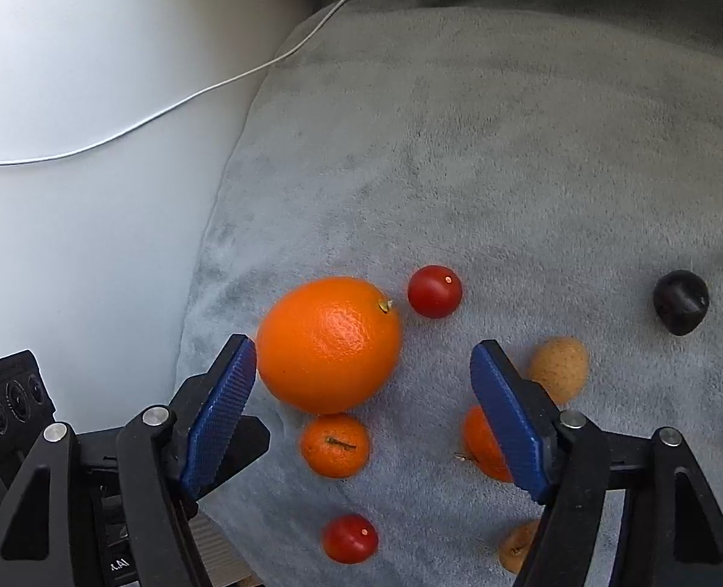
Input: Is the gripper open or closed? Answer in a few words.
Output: It is open.
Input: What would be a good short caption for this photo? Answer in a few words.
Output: Gripper over fruit and vegetables on grey fabric
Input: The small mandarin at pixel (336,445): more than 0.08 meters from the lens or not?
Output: yes
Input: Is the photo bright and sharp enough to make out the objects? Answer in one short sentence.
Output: Yes, the light is soft and the objects are clear enough to make out.
